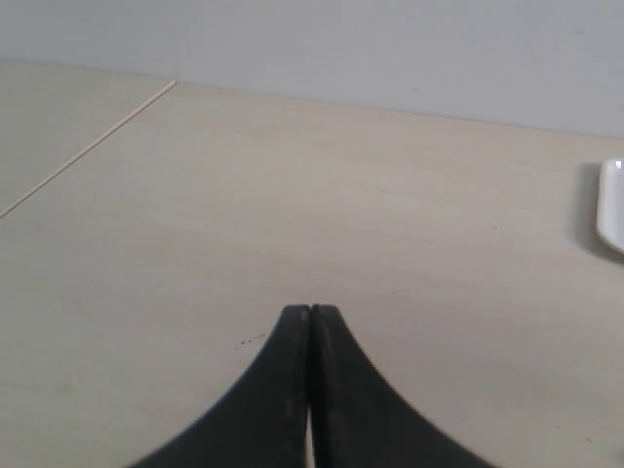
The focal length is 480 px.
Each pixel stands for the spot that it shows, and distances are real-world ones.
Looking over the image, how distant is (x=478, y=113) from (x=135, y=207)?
453mm

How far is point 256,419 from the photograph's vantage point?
0.227 feet

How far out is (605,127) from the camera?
621mm

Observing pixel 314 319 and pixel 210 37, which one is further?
pixel 210 37

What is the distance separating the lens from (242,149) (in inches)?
22.11

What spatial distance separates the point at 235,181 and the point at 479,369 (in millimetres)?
296

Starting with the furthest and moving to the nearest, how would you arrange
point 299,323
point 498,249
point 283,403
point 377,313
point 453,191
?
point 453,191 → point 498,249 → point 377,313 → point 299,323 → point 283,403

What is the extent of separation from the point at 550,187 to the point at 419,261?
0.207m

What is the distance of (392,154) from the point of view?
1.856 feet

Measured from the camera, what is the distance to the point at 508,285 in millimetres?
392

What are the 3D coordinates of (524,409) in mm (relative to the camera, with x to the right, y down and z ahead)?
(133, 122, 302)

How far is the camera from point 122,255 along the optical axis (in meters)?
0.403

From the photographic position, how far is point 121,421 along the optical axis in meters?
0.285

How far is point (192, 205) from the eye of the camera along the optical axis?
0.467m

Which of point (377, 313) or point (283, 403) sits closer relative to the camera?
point (283, 403)

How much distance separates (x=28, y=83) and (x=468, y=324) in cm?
67.9

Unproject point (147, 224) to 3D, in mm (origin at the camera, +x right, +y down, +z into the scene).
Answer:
(-148, 11, 439)

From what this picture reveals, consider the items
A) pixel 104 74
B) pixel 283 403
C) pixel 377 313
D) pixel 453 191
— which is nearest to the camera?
pixel 283 403

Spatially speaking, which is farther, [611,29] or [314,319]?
[611,29]

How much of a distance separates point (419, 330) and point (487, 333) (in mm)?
49

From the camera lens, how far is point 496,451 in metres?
0.279

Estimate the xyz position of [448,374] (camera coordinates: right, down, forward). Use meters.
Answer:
(0.091, 0.108, 0.320)

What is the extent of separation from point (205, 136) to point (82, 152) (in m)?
0.137
